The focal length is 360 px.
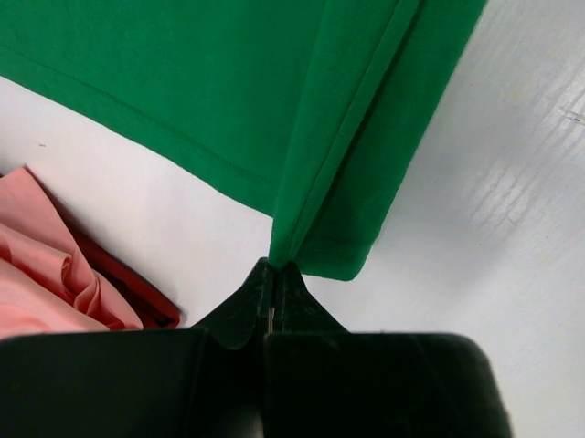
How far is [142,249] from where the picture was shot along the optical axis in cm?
26.6

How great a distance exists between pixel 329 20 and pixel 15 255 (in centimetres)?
25.9

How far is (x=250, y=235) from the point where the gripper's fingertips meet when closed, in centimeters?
6.3

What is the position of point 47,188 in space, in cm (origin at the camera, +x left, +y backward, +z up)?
(19.3, -27.5, 2.8)

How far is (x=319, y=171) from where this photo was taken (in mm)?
145

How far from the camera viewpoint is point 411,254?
169mm

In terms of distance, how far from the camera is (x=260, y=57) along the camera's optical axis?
147mm

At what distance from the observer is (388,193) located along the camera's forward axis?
0.153 metres

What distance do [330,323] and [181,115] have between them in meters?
0.141

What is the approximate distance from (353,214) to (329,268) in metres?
0.031

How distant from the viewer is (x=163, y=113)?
18.4 cm

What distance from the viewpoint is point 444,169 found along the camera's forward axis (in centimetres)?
14.1

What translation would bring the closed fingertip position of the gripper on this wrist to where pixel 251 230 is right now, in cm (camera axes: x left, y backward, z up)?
(1.9, -5.6, 1.3)

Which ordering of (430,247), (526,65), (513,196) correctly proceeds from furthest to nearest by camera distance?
(430,247)
(513,196)
(526,65)

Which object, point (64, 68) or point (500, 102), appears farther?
point (64, 68)

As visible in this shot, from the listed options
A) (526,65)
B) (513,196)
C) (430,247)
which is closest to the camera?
(526,65)

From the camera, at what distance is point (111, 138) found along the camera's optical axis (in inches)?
8.41

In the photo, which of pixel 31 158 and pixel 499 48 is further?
pixel 31 158

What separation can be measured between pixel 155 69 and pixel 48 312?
0.183m

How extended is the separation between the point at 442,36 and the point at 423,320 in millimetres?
135

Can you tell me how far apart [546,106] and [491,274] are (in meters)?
0.074

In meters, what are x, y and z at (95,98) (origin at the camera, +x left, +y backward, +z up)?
(0.111, -0.197, 0.070)

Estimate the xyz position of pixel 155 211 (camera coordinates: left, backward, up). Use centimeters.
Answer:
(9.1, -23.4, 0.8)

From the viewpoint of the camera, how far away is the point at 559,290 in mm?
148

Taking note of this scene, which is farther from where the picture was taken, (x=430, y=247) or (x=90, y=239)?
(x=90, y=239)

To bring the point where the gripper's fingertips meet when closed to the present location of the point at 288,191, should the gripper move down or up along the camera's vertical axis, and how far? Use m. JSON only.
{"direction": "up", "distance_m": 0.030}

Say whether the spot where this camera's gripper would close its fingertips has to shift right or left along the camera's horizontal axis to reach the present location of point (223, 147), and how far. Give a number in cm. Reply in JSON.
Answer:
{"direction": "left", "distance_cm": 3.0}
